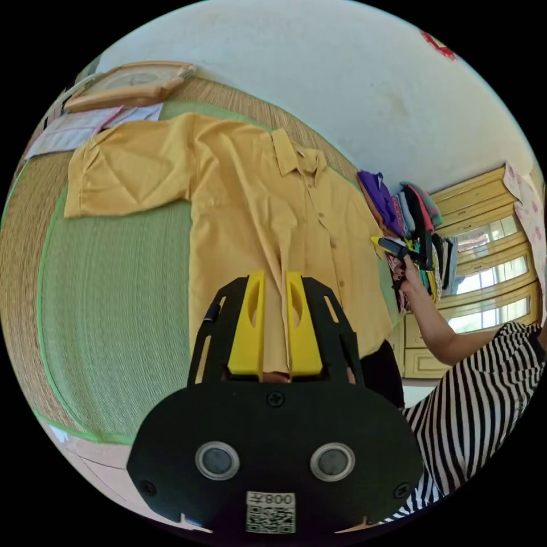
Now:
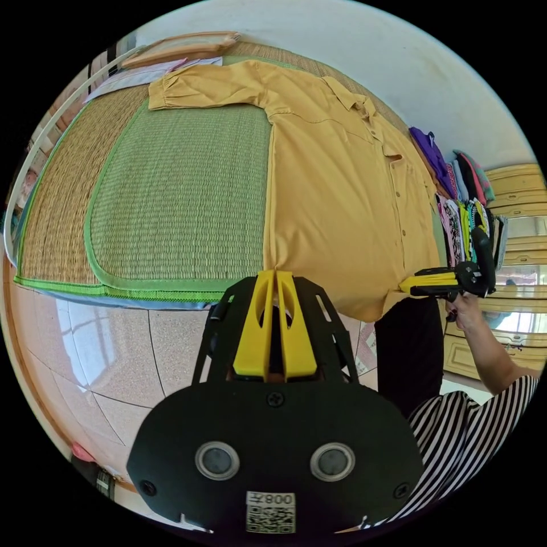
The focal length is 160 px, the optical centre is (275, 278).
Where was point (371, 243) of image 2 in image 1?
hidden
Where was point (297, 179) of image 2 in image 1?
hidden
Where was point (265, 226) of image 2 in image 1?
hidden
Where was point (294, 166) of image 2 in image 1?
hidden
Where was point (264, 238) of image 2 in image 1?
hidden
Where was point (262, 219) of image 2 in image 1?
hidden
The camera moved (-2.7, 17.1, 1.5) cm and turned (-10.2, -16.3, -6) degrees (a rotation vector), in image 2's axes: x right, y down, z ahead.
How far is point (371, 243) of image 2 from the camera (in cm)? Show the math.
Same point in image 1: hidden, so can't triangulate
Depth ≈ 27.8 cm
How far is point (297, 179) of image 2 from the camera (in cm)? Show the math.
Same point in image 1: hidden, so can't triangulate
Depth ≈ 22.5 cm
